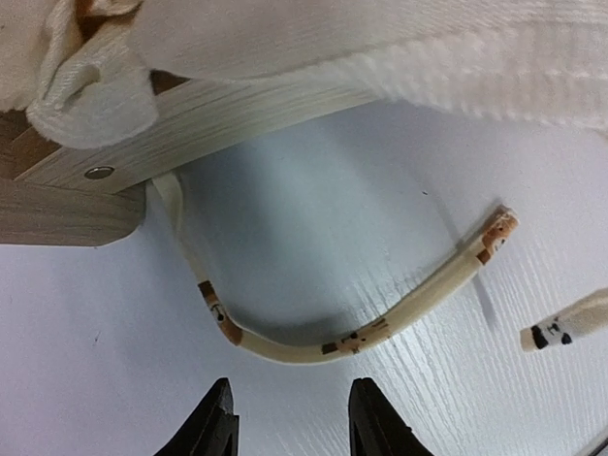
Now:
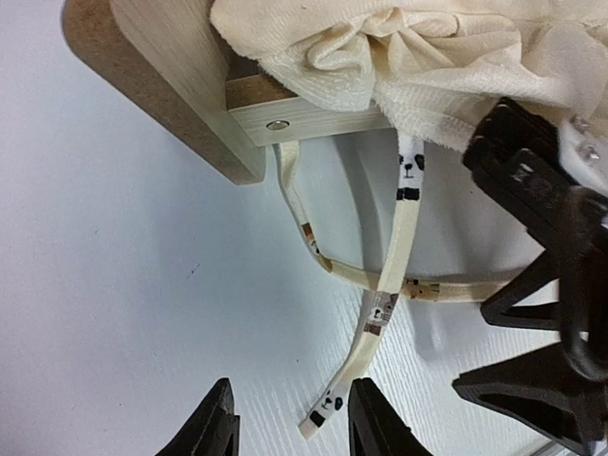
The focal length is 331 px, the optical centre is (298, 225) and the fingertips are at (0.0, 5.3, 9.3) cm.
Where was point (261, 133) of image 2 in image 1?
[93, 184]
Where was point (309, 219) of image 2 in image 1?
[207, 273]
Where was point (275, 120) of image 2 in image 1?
[89, 169]
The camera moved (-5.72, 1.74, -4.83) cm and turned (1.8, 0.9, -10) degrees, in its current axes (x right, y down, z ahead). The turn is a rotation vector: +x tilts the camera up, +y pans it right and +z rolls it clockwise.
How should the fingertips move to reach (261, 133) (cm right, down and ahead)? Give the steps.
In image 1: (93, 184)
Lens distortion: too large to triangulate
Depth ≈ 14.3 cm
Right of the camera = (x - centre x) * depth / focal length = (261 - 298) * 14.3 / 331 = -1.6 cm
Down from the camera = (y - centre y) * depth / focal length = (133 - 225) * 14.3 / 331 = -4.0 cm
Offset = (right, down, depth) - fingertips = (-1.6, -4.0, 14.3) - (0.0, 5.3, 9.3) = (-1.6, -9.3, 5.0) cm
Would the fingertips close on that exact spot? no
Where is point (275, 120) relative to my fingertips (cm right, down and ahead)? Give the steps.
In image 1: (89, 169)
Lens distortion: too large to triangulate
Depth ≈ 13.3 cm
Right of the camera ≈ -0.9 cm
Down from the camera ≈ -4.4 cm
Offset = (right, down, depth) - fingertips = (-0.9, -4.4, 13.3) - (0.0, 5.3, 9.3) = (-0.9, -9.7, 4.0) cm
Would the fingertips close on that exact spot? no
